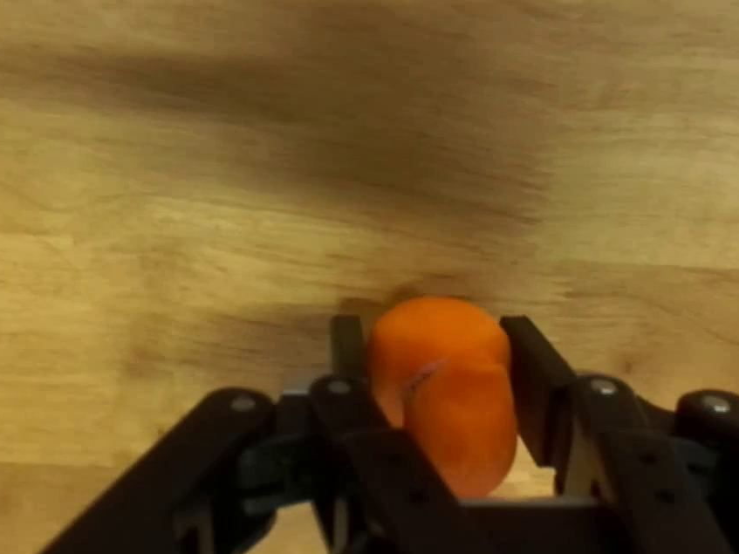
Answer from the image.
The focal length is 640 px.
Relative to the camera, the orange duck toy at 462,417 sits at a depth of 13.8 cm.
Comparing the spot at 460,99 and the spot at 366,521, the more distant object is the spot at 460,99.
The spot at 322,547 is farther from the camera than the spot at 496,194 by 4.1 cm.
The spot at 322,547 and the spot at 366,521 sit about 14.0 cm from each other.
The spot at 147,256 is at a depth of 17.0 cm.
